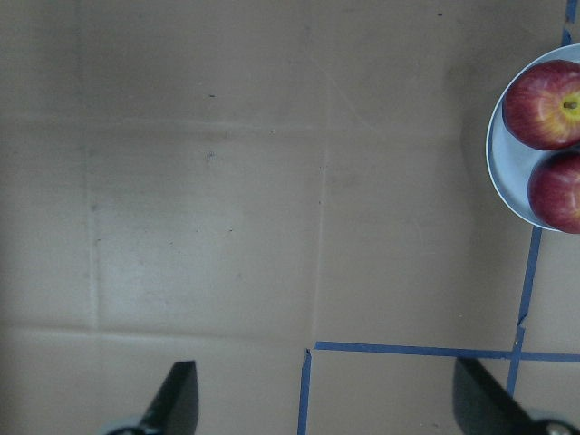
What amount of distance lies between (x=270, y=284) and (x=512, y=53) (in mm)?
341

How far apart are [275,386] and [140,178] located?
0.918 feet

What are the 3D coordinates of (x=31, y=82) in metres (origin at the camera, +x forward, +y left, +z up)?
(0.426, 0.264, 0.140)

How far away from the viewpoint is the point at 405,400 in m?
0.49

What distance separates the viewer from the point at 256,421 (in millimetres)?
497

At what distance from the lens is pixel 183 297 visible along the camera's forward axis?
468mm

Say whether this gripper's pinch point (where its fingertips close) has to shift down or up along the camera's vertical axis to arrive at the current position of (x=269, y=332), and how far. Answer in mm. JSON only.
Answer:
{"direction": "down", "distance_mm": 70}

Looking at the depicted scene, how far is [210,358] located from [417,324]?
0.24 m

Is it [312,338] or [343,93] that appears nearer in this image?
[343,93]

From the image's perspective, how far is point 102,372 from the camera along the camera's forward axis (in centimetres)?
48.7

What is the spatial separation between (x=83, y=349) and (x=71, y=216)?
156 mm

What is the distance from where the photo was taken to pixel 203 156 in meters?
0.44

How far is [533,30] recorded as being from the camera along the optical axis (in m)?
0.41

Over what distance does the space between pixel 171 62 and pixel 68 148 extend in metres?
0.14

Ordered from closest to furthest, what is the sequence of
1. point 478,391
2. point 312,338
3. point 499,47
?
point 478,391 < point 499,47 < point 312,338

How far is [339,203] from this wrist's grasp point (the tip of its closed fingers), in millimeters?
297

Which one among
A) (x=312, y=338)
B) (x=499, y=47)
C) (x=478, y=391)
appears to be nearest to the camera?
(x=478, y=391)

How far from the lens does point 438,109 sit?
42.6cm

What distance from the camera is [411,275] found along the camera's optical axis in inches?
18.09

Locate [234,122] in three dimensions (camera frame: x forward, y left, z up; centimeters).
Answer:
(43.2, 5.8, 9.9)

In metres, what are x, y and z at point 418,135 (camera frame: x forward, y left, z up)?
(0.431, -0.130, 0.086)

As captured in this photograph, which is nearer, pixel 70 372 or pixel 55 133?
pixel 55 133

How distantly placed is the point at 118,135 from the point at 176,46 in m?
0.11

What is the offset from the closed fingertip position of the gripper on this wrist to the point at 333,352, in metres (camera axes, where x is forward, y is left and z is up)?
(0.318, -0.035, -0.095)

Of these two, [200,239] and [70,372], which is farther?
[70,372]

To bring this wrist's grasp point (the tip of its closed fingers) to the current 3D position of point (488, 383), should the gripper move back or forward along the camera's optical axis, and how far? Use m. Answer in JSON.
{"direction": "back", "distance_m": 0.037}

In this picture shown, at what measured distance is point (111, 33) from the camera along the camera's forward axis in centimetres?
41.6
